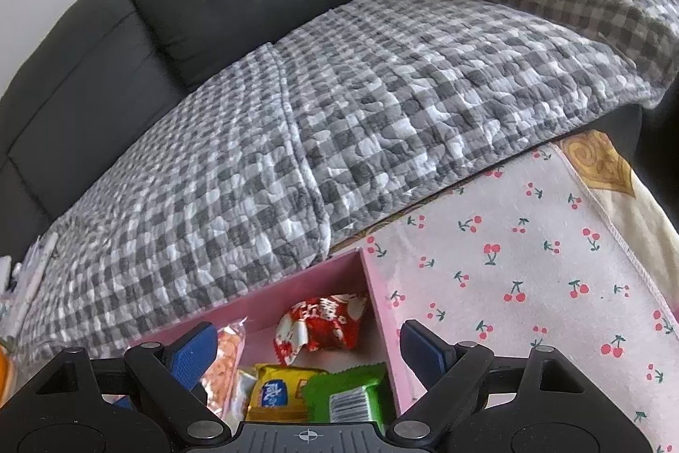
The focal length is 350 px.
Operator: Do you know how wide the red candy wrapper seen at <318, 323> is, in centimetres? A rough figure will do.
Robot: Something like 3 centimetres.
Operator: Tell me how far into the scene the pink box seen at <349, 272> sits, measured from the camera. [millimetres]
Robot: The depth is 235 millimetres.
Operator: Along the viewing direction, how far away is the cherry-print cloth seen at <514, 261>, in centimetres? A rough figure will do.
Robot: Estimated at 20 centimetres.
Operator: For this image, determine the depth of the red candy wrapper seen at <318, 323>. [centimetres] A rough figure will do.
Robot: Estimated at 23 centimetres.
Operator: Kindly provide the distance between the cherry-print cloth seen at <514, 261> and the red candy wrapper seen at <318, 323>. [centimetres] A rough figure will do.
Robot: Straight line: 14 centimetres.
